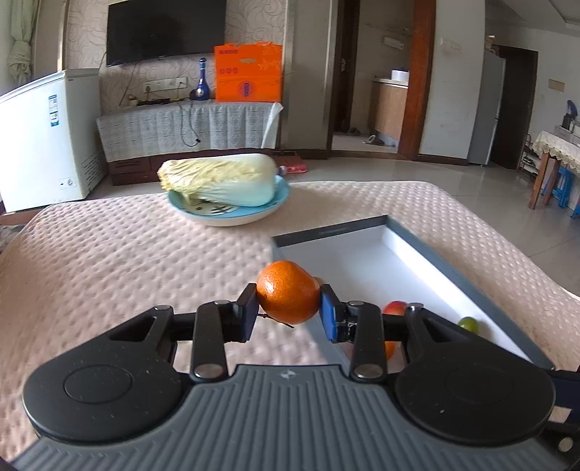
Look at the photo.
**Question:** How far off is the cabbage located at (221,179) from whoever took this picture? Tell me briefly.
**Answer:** The cabbage located at (221,179) sits about 39.9 cm away.

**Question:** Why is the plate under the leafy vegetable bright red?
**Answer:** The plate under the leafy vegetable is actually blue, not red.

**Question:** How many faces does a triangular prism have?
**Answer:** Five faces

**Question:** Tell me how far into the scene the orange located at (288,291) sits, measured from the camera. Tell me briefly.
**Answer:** It's 13.2 cm away.

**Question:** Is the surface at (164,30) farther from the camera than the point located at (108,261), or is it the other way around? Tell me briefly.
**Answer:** The surface at (164,30), it's more distant.

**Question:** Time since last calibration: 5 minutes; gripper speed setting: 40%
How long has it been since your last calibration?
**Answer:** It has been 5 minutes since my last calibration.

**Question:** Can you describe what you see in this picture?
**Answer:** My black gripper is holding a round orange fruit over a table with a patterned cloth, near a grey-and-white bin with more produce in it and a cabbage on a blue plate, with a room and a TV behind.

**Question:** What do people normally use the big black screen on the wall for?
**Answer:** It is normally used for watching shows and videos.

